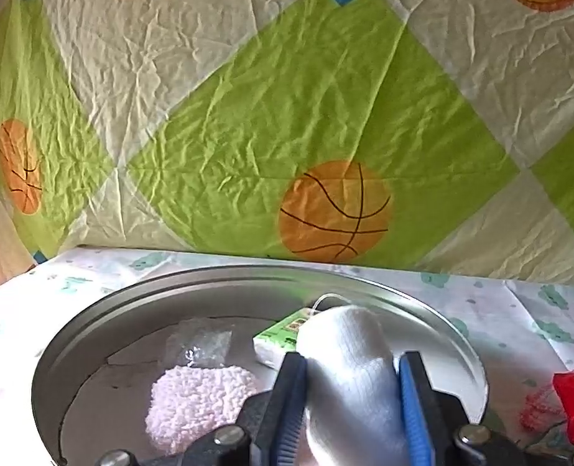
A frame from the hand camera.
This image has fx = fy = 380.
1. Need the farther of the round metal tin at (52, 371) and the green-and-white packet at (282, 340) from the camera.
When the round metal tin at (52, 371) and the green-and-white packet at (282, 340) are compared by camera distance, the farther is the green-and-white packet.
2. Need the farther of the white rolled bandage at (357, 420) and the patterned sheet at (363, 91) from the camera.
When the white rolled bandage at (357, 420) and the patterned sheet at (363, 91) are compared by camera distance, the farther is the patterned sheet.
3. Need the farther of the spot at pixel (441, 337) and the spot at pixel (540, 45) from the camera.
When the spot at pixel (441, 337) and the spot at pixel (540, 45) are compared by camera distance, the farther is the spot at pixel (540, 45).
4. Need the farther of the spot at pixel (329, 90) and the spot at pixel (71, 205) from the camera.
When the spot at pixel (329, 90) and the spot at pixel (71, 205) are compared by camera distance, the farther is the spot at pixel (71, 205).
